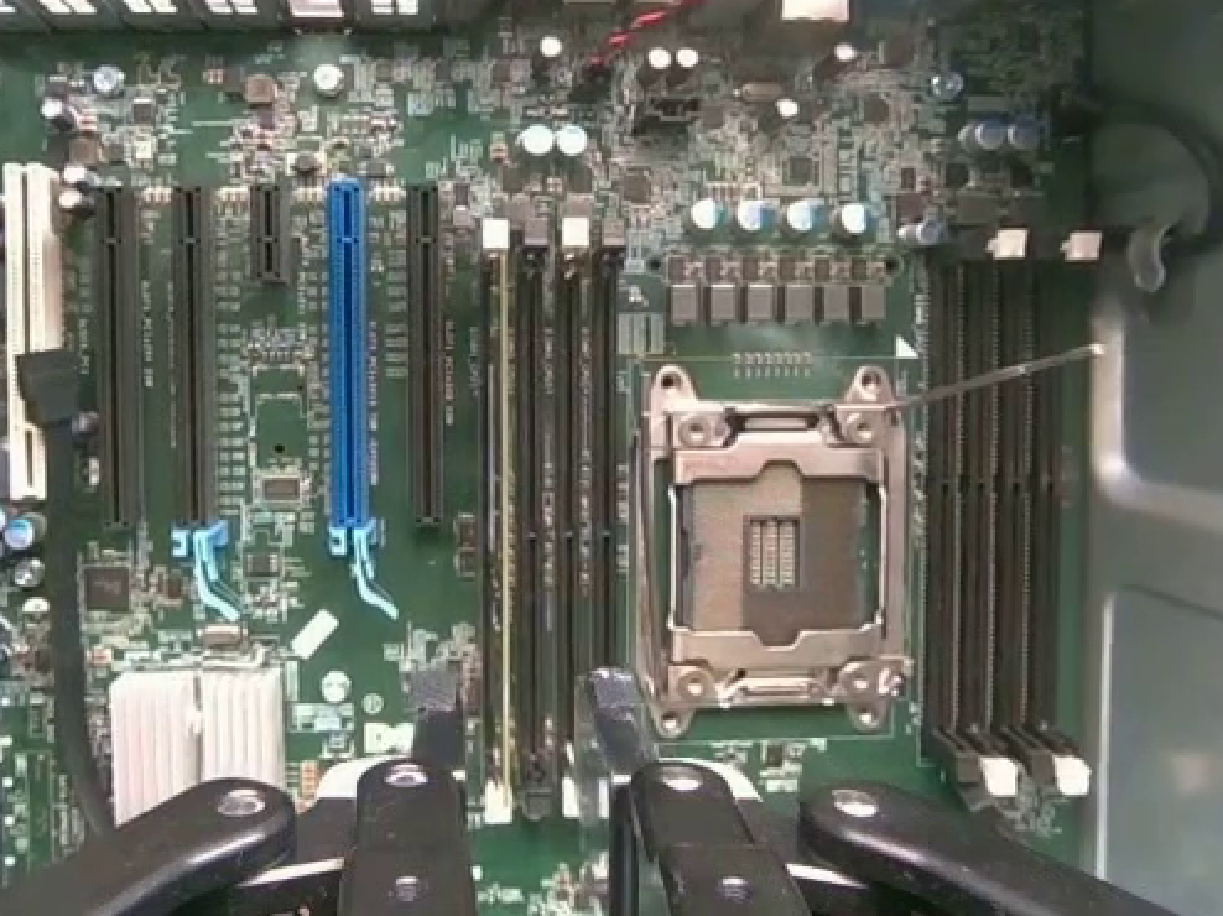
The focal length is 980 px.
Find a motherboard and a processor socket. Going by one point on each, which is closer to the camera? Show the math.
Motherboard: pixel (506, 347), depth ≈ 23.9 cm
Processor socket: pixel (768, 503), depth ≈ 26.8 cm
Depths: 23.9 < 26.8
Closer: motherboard
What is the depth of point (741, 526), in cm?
26.8
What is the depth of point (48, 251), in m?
0.251
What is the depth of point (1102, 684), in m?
0.270
